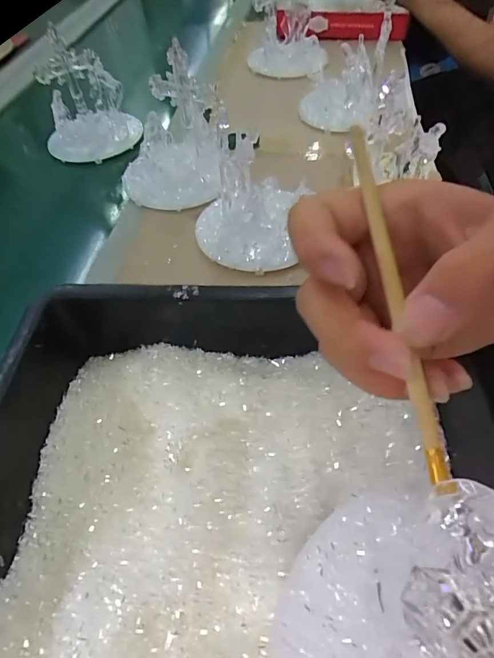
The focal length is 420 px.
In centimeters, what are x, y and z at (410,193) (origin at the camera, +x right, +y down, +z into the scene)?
(6.3, -5.2, 16.0)

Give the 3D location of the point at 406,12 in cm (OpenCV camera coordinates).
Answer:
(26.4, -52.5, 69.0)

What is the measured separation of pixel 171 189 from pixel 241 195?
0.09 metres

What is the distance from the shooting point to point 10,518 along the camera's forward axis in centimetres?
23.6

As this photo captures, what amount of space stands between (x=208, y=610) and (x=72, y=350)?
18.8 cm

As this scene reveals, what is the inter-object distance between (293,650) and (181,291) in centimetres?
18.8

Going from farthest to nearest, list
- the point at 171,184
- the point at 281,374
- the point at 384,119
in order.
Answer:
1. the point at 171,184
2. the point at 384,119
3. the point at 281,374

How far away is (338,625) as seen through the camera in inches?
5.26

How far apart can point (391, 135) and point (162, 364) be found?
0.974 feet

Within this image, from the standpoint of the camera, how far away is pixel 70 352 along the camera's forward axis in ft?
0.98

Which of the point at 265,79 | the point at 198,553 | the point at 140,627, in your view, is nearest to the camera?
the point at 140,627

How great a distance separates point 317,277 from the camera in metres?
0.15

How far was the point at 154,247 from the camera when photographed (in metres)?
0.41

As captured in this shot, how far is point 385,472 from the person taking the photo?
245mm

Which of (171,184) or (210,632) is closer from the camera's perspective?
(210,632)

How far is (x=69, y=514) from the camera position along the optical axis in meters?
0.23

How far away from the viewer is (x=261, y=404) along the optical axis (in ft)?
0.89

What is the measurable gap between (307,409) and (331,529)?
0.12 m

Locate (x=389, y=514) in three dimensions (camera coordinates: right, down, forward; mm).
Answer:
(52, 68, 151)

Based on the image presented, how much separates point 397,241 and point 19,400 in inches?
9.78

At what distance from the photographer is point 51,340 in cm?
28.7

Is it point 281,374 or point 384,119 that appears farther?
point 384,119

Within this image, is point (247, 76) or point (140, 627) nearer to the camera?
point (140, 627)
